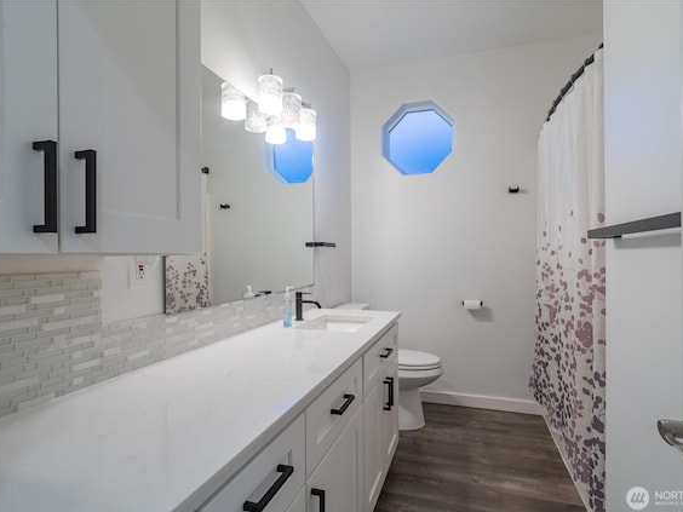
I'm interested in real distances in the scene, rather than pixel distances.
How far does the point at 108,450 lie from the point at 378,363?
1.13 m

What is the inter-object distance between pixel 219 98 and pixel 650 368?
173 centimetres

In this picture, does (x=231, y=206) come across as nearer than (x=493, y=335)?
Yes

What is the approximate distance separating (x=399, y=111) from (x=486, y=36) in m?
0.79

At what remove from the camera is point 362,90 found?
305 cm

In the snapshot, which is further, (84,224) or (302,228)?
(302,228)

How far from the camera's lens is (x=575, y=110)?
173 cm

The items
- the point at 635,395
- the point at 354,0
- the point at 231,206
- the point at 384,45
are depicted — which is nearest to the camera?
the point at 635,395

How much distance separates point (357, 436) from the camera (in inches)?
52.2

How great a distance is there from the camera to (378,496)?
1678mm

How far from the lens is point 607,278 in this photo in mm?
1214

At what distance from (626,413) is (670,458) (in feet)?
0.84

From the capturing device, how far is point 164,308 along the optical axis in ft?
4.03

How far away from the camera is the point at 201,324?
1374 millimetres

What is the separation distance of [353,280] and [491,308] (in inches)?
44.3

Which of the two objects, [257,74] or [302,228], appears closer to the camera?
[257,74]

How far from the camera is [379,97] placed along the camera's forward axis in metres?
3.00

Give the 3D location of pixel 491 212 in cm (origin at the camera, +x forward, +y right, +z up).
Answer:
(272, 115, 33)

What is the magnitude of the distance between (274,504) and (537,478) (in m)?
1.76

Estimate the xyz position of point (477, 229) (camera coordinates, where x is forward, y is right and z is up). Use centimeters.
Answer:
(276, 106, 21)

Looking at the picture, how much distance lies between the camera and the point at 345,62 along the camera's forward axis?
2.92 m

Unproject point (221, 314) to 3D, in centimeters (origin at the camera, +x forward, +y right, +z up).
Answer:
(148, -49, -24)

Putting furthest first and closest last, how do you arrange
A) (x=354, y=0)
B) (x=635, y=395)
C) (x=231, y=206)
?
(x=354, y=0) → (x=231, y=206) → (x=635, y=395)
